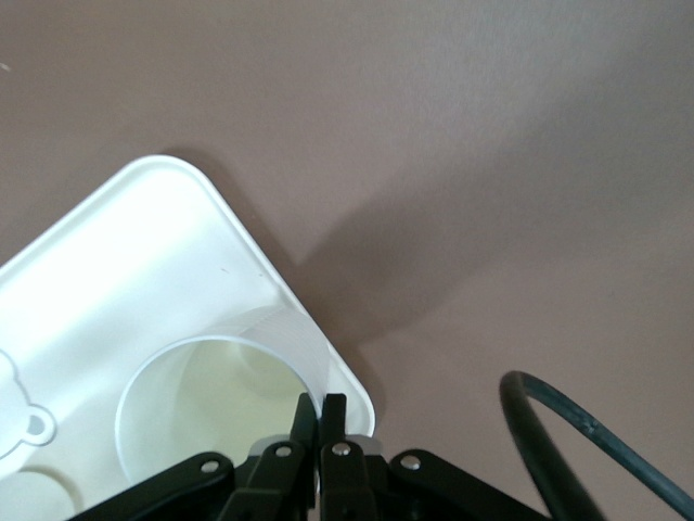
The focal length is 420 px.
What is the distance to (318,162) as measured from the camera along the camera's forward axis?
241mm

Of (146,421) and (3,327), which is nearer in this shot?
(146,421)

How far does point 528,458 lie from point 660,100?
0.749 ft

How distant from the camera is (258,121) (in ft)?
0.782

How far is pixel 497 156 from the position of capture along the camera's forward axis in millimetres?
236

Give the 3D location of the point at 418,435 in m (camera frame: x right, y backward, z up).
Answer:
(0.045, -0.273, -0.113)

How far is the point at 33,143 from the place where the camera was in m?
0.247

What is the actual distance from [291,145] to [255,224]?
0.165 ft

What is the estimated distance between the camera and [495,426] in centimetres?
26.9

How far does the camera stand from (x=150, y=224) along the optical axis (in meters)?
0.249

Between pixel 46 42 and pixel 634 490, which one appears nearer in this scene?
pixel 46 42

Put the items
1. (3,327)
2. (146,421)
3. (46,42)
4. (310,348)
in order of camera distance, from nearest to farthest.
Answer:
(146,421) < (310,348) < (46,42) < (3,327)

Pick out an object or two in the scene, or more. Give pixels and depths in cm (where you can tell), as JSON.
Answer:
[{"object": "black cable", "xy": [599, 434]}, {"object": "tray", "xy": [129, 250], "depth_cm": 25.3}]

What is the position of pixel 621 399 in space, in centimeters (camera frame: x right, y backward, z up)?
(17.1, -26.2, -8.7)

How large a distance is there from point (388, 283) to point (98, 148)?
0.190 m

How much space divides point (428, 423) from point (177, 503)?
203 millimetres

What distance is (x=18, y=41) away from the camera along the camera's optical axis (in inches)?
9.29

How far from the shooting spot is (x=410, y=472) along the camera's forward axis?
10.5 cm
